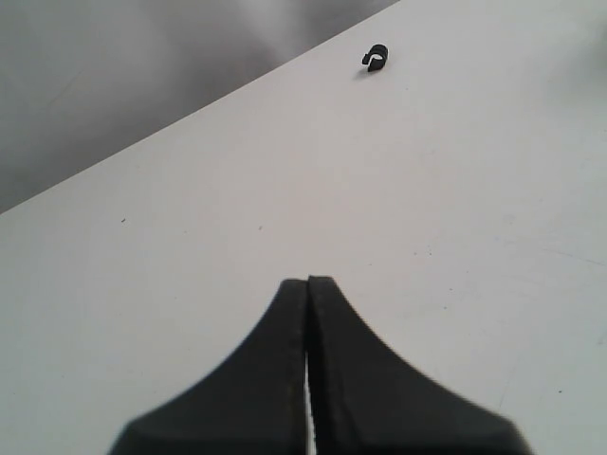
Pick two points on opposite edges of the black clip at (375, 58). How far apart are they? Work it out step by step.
Actual span ≈ 2.9 cm
Edge pixels: (367, 67), (386, 48)
Span in the image = sqrt((386 - 367)^2 + (67 - 48)^2) = 27 px
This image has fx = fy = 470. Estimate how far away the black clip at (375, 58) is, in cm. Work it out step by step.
Distance = focal length * actual span / span in the image = 470 * 2.9 / 27 = 50.5 cm
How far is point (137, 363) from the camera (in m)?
0.36
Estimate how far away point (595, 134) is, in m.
0.32
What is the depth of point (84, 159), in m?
0.70
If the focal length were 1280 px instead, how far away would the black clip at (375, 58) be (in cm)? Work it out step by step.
Distance = focal length * actual span / span in the image = 1280 * 2.9 / 27 = 137.5 cm
